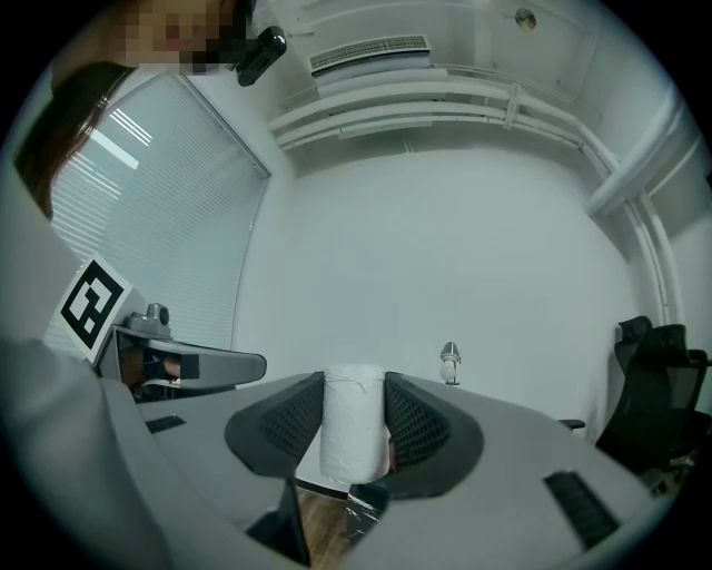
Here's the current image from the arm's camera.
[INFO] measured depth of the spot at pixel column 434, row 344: 825 millimeters.
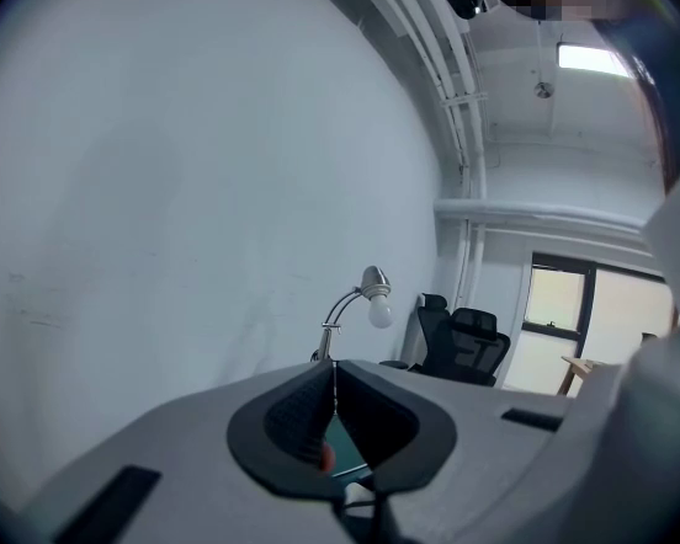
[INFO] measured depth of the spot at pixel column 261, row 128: 478 millimeters.
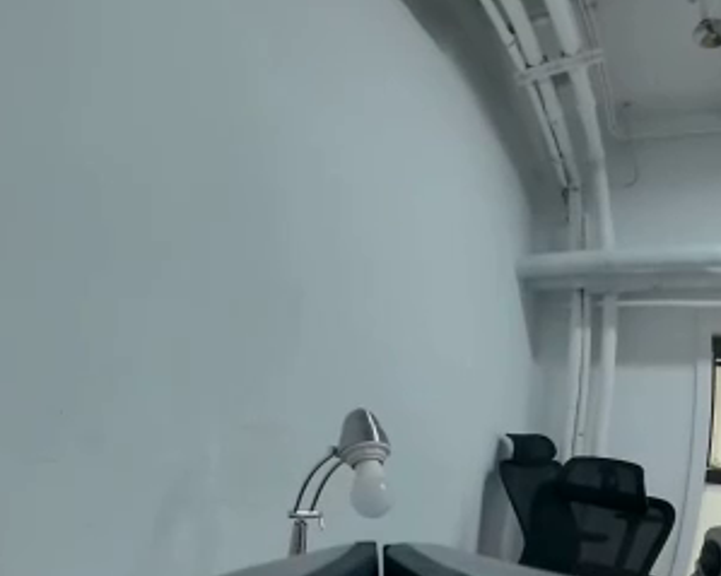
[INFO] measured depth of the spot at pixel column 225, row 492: 622 millimeters.
